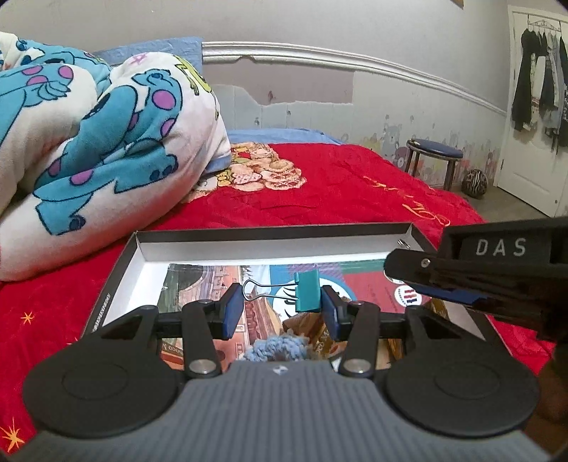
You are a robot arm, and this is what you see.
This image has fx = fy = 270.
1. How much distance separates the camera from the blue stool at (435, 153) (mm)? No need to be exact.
approx. 1022mm
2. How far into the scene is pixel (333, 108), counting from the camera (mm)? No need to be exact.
approx. 1174mm
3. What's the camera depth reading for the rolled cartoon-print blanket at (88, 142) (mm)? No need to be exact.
approx. 251mm
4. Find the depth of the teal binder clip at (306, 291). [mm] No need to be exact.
approx. 144mm
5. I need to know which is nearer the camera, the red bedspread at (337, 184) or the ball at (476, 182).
the red bedspread
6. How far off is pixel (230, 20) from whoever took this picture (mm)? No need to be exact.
approx. 827mm
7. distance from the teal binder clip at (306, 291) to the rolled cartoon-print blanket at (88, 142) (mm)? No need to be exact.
approx. 306mm
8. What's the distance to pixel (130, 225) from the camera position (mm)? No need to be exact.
approx. 300mm
